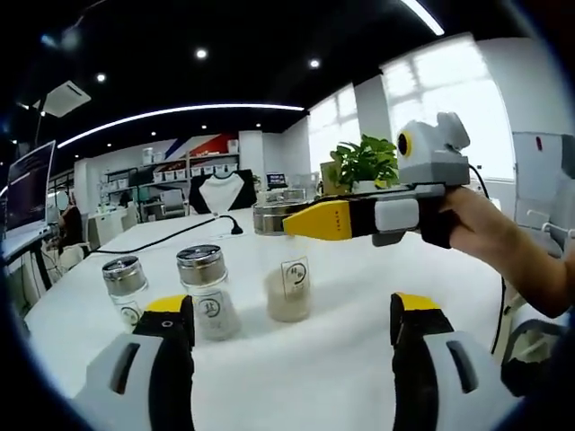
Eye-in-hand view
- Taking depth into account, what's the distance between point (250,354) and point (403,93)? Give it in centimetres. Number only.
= 294.1
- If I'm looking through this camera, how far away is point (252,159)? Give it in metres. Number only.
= 5.078
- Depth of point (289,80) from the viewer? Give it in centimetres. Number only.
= 304.8
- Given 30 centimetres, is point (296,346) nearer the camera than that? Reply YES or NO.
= YES
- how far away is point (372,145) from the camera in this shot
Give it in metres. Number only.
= 0.824
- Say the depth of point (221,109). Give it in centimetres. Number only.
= 393.1
